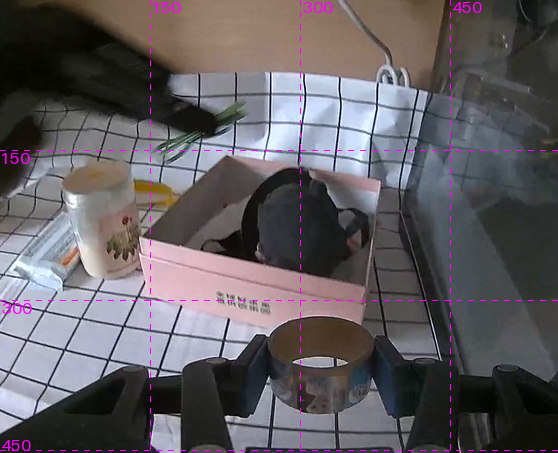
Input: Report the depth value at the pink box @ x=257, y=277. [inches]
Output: ~11.6 in
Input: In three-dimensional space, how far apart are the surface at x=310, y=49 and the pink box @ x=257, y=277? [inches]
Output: ~12.1 in
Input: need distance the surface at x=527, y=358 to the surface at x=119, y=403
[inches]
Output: ~7.8 in
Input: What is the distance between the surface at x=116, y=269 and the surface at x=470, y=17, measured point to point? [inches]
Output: ~16.5 in
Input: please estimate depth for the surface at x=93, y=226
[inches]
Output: ~12.8 in
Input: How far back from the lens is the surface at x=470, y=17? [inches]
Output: ~10.8 in
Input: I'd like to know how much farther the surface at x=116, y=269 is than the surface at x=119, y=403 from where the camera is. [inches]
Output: ~11.5 in
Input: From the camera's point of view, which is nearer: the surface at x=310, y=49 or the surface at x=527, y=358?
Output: the surface at x=527, y=358
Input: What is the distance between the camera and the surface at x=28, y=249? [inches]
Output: ~14.6 in
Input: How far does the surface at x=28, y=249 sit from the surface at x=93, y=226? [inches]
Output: ~5.1 in
